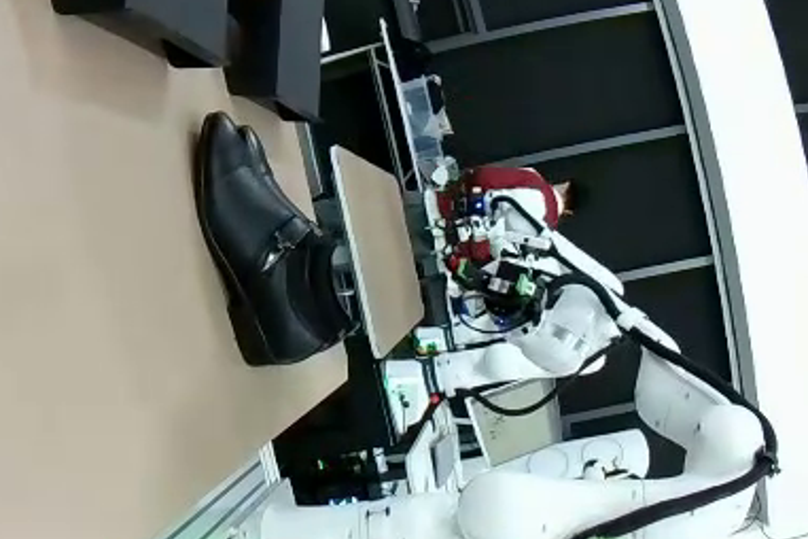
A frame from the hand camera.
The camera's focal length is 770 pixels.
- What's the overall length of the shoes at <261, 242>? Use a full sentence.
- Measured along its longest side, the shoes at <261, 242> is about 26.5 centimetres.
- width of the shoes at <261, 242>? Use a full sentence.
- The breadth of the shoes at <261, 242> is about 10.8 centimetres.
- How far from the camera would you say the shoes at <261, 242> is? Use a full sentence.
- From the viewpoint of this photo, the shoes at <261, 242> is 75.4 centimetres away.
